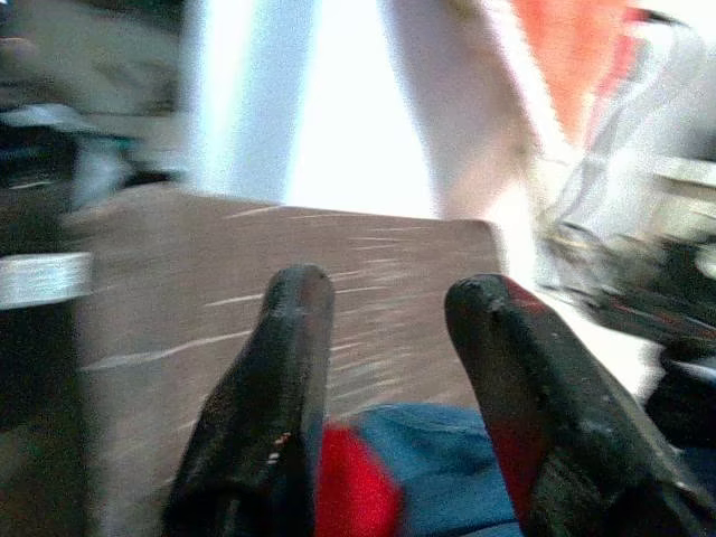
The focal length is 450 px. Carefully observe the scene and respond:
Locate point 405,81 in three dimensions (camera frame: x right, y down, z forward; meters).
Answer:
(0.039, -0.151, 0.377)

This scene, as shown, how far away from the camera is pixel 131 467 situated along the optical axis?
20.8 centimetres

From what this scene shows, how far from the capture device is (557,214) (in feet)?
1.92

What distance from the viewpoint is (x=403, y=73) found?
0.37 metres

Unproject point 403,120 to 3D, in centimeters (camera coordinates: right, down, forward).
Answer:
(3.8, -12.2, 38.8)

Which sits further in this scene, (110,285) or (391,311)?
(391,311)

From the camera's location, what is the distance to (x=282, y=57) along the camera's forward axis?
33.5 cm

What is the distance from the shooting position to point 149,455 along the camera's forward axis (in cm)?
21.3

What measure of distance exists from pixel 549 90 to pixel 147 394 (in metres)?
0.35

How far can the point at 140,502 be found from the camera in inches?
8.27

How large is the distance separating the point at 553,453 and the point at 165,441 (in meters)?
0.21

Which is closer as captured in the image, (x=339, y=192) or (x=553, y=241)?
(x=339, y=192)

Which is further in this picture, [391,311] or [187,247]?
[391,311]

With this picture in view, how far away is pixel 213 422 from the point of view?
0.196 ft

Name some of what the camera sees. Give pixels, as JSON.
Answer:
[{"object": "red garment", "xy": [352, 497]}]

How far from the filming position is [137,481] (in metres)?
0.21

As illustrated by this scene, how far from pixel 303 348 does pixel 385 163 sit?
33.7cm

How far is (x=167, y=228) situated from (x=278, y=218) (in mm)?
72
